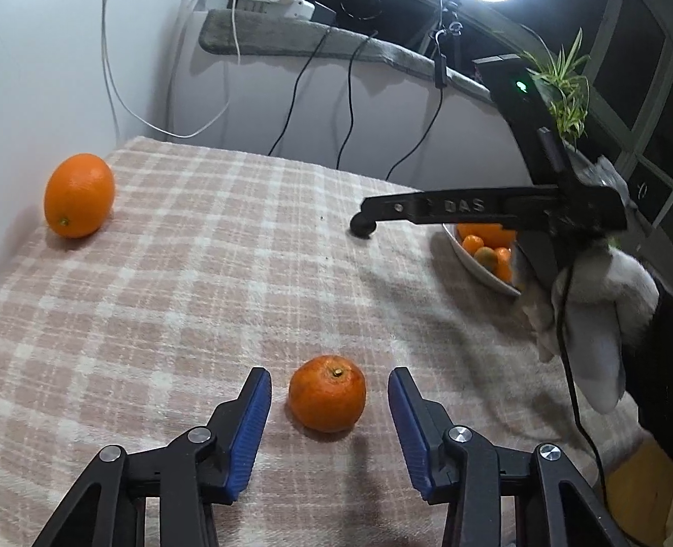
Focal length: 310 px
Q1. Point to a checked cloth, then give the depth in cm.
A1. (215, 271), 20.6 centimeters

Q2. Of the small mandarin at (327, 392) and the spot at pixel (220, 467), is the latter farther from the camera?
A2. No

